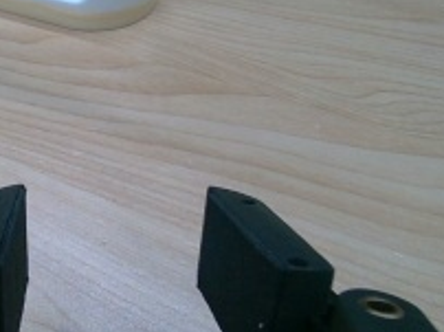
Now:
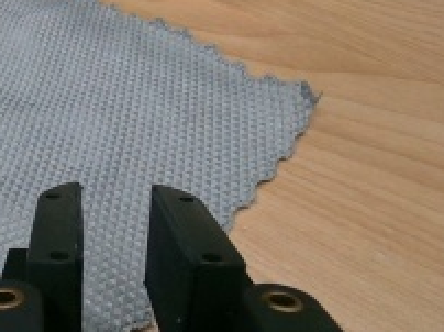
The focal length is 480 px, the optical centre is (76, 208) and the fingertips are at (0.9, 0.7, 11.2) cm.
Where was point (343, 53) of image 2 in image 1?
[192, 77]
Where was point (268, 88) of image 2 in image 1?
[127, 113]
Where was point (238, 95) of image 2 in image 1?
[100, 121]
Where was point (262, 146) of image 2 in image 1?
[120, 164]
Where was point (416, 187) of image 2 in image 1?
[250, 188]
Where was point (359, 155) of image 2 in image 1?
[203, 165]
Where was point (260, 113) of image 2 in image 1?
[118, 135]
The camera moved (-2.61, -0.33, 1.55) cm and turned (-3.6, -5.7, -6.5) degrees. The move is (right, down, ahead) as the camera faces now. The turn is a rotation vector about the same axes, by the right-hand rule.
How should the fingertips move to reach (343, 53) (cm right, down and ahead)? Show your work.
Same point in image 1: (192, 77)
Lens distortion: small
With the camera's turn undone = (192, 77) rotated by (3.6, 5.7, 6.5) degrees = (263, 57)
Disparity in x = 263 - 343 = -80 px
Pixels from centre = 263 - 76 = 187 px
Depth = (focal length * move right - pixels from centre * move ahead) / disparity = (480 * (-2.61) - 187 * 1.55) / (-80) = (-1252.8 - 289.85) / (-80) = -1542.65 / (-80) = 19.3 cm
Right of the camera ~ 10.9 cm
Down from the camera ~ -6.3 cm
Offset = (right, down, depth) - fingertips = (10.9, -6.3, 19.3) - (0.9, 0.7, 11.2) = (10.0, -7.0, 8.1) cm
Would the fingertips close on that exact spot? no
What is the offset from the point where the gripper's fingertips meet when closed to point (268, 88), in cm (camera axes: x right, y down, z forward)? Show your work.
Same point in image 1: (127, 113)
Lens distortion: small
With the camera's turn undone = (127, 113) rotated by (3.6, 5.7, 6.5) degrees = (190, 89)
Disparity in x = 190 - 268 = -78 px
Pixels from centre = 190 - 76 = 114 px
Depth = (focal length * move right - pixels from centre * move ahead) / disparity = (480 * (-2.61) - 114 * 1.55) / (-78) = (-1252.8 - 176.7) / (-78) = -1429.5 / (-78) = 18.3 cm
Right of the camera = (x - centre x) * depth / focal length = (268 - 76) * 18.3 / 480 = 7.3 cm
Down from the camera = (y - centre y) * depth / focal length = (88 - 208) * 18.3 / 480 = -4.6 cm
Offset = (right, down, depth) - fingertips = (7.3, -4.6, 18.3) - (0.9, 0.7, 11.2) = (6.4, -5.3, 7.1) cm
Would the fingertips close on that exact spot? no
